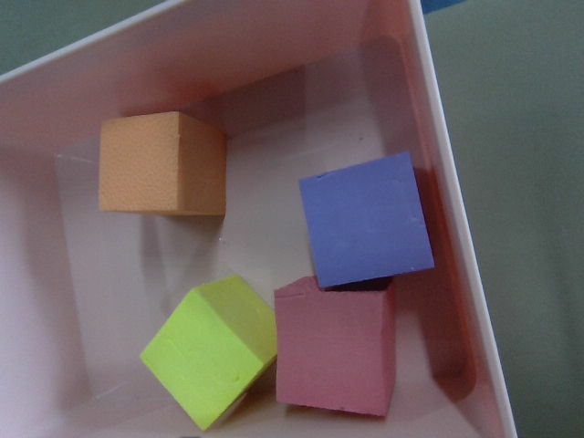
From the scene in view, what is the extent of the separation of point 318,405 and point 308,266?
94 millimetres

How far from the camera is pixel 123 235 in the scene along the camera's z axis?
0.346 meters

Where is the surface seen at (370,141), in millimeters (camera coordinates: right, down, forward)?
(52, -50, 281)

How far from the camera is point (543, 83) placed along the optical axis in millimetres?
250

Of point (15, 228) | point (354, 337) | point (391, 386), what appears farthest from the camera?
point (15, 228)

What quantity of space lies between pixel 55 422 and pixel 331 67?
0.340 metres

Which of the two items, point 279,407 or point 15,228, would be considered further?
point 15,228

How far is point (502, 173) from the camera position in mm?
256

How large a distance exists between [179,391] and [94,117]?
0.210m

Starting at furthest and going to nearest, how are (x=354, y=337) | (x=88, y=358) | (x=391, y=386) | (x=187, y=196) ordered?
(x=88, y=358), (x=187, y=196), (x=391, y=386), (x=354, y=337)

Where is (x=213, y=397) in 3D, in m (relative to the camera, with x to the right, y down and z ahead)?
(-0.048, 0.107, 0.251)

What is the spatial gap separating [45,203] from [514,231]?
35.9 centimetres

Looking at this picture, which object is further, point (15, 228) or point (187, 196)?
point (15, 228)

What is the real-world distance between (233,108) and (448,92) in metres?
0.151

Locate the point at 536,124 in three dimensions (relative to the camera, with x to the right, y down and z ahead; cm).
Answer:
(14.5, -5.5, 25.1)

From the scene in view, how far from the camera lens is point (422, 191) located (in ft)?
0.885

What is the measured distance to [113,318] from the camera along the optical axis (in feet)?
1.145

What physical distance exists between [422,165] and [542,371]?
0.142m

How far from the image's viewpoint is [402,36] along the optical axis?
258 millimetres

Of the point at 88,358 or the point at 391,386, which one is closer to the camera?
the point at 391,386

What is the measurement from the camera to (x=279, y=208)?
0.302 metres

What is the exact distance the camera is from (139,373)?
0.340 meters

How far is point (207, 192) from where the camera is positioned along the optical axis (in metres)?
0.290
